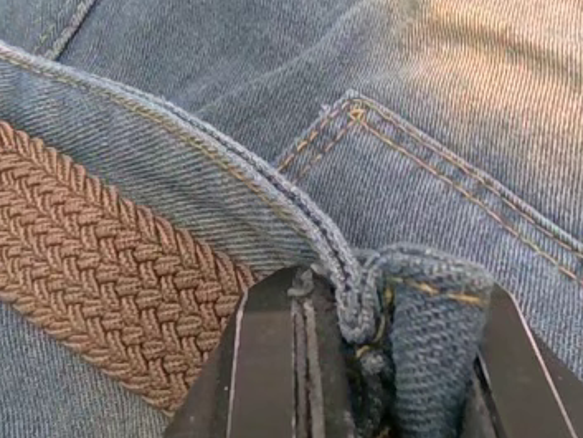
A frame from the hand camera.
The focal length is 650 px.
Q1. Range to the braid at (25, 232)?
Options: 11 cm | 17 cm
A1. 11 cm

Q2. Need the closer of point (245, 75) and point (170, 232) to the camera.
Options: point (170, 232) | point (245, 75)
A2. point (170, 232)

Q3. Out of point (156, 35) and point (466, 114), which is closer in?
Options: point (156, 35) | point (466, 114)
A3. point (466, 114)

